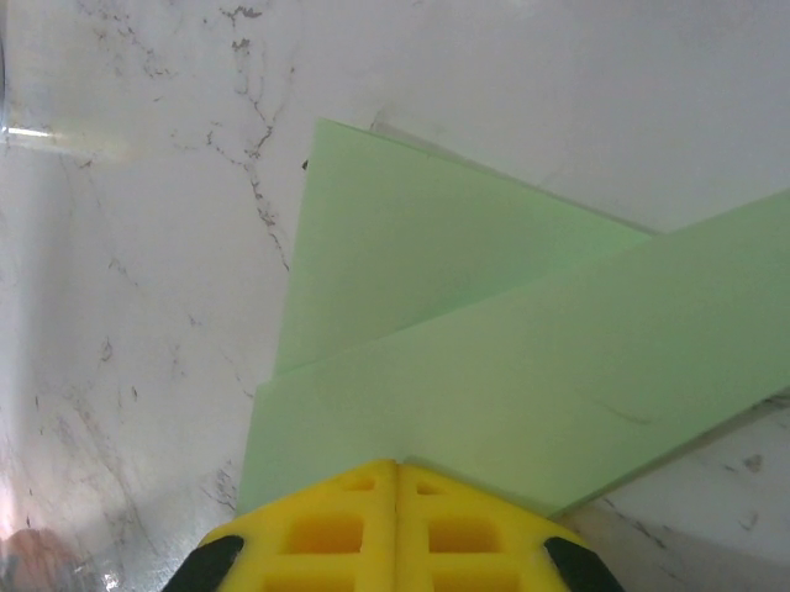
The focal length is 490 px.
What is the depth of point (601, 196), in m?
0.065
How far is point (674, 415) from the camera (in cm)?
6.1
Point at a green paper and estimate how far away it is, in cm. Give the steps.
Location: (547, 389)
Edges: (494, 297), (571, 505)
Span in pixels = sqrt((571 - 494)**2 + (505 - 297)**2) = 222 px
Actual span ~ 3.3 cm
Distance = focal length * actual span / span in pixels = 490 * 3.3 / 222 = 7.3 cm
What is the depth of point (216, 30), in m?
0.118
